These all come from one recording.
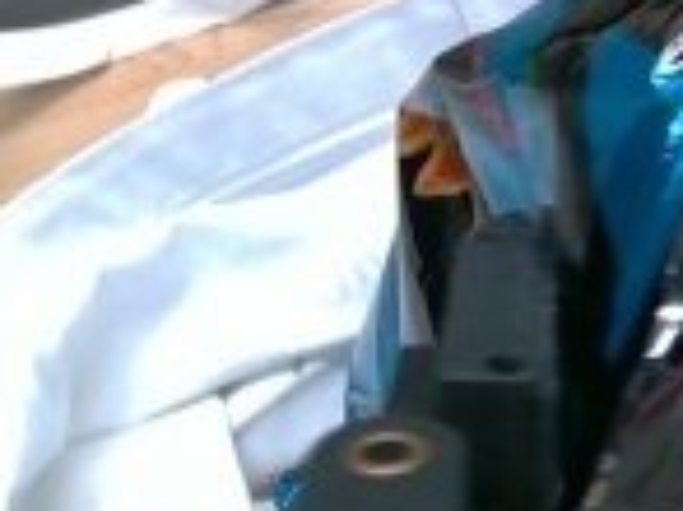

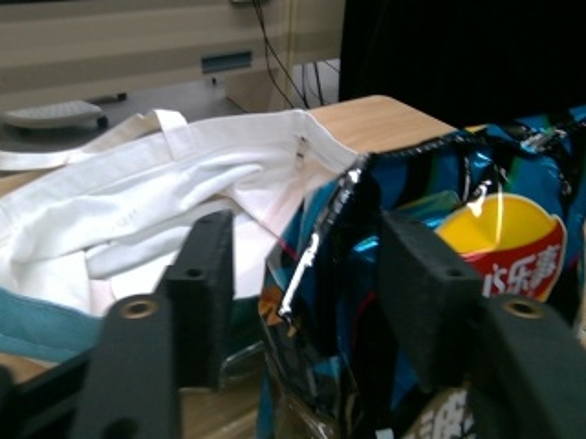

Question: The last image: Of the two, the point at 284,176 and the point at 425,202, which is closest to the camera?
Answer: point at 425,202

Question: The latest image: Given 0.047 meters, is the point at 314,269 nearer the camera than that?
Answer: Nope.

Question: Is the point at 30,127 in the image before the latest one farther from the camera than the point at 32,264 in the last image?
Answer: Yep.

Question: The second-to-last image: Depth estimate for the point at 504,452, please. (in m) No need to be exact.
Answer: 0.08

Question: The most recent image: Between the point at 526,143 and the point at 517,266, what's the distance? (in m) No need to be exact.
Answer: 0.04

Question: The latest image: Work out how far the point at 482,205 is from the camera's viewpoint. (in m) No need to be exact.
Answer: 0.13

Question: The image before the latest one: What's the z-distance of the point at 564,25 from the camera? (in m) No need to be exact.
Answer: 0.11

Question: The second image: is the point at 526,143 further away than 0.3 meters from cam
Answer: Nope.

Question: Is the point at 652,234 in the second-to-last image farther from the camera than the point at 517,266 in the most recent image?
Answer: Nope.

